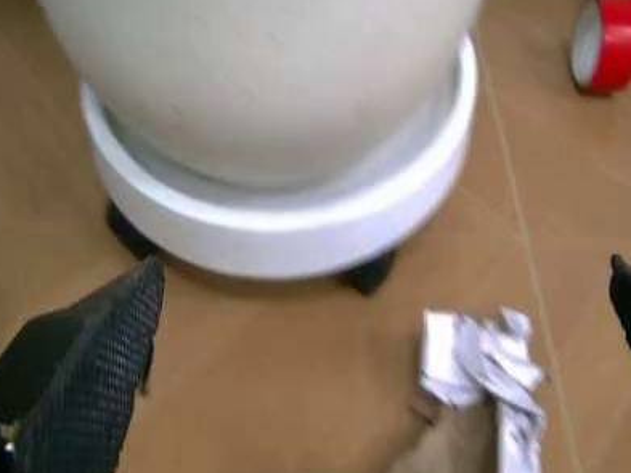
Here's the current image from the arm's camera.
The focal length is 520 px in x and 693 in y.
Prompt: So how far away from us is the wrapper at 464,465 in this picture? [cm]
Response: Looking through the camera, the wrapper at 464,465 is about 39.3 cm away.

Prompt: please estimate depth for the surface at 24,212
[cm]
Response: The distance from the camera to the surface at 24,212 is 56.7 cm.

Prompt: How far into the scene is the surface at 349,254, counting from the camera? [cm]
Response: Looking through the camera, the surface at 349,254 is about 43.4 cm away.

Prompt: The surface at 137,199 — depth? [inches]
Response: The z-distance from the camera to the surface at 137,199 is 17.4 in.

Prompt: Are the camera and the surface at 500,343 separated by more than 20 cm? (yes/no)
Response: Yes

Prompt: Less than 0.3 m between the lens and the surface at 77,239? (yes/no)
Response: No

